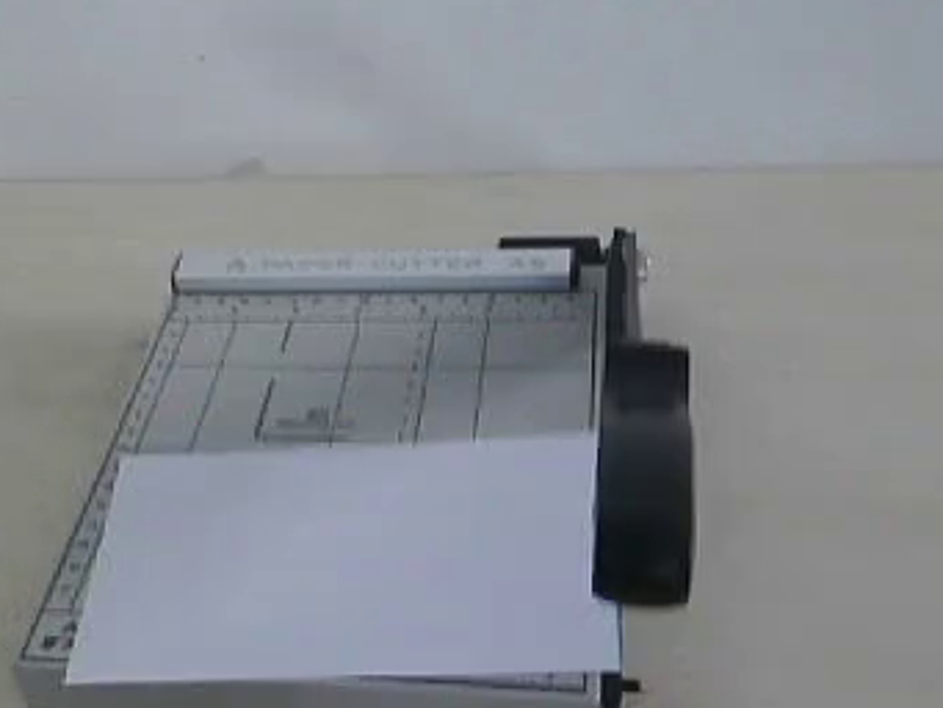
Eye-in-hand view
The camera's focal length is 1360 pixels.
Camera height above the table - 0.341 m
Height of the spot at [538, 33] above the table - 0.071 m
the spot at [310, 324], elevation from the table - 0.036 m
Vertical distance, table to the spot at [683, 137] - 0.016 m
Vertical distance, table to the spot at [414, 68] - 0.057 m
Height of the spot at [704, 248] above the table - 0.000 m
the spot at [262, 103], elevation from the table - 0.042 m
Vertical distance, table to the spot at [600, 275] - 0.037 m
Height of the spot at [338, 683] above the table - 0.037 m
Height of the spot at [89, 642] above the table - 0.037 m
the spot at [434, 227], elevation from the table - 0.000 m
